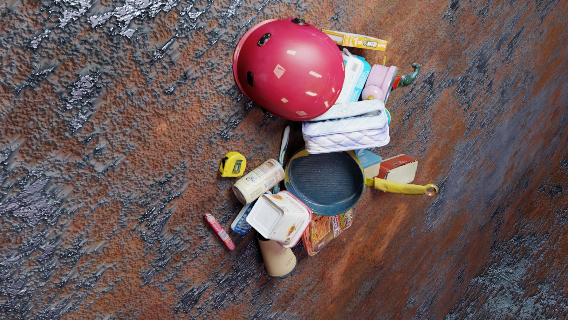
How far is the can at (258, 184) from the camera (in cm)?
93.8
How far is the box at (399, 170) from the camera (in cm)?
131.9
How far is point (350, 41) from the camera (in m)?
0.925
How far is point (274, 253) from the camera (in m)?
1.024
